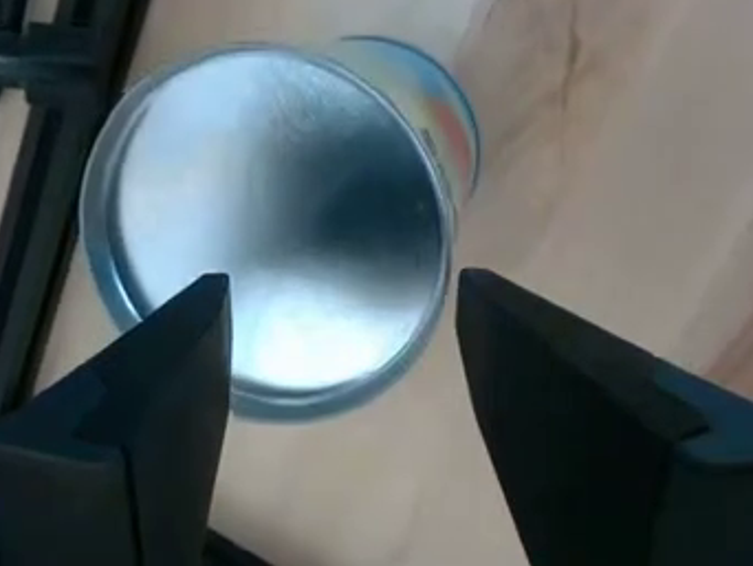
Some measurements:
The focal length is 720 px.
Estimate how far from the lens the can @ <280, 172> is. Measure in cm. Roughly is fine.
13

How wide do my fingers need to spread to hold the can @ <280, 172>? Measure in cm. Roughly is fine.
7

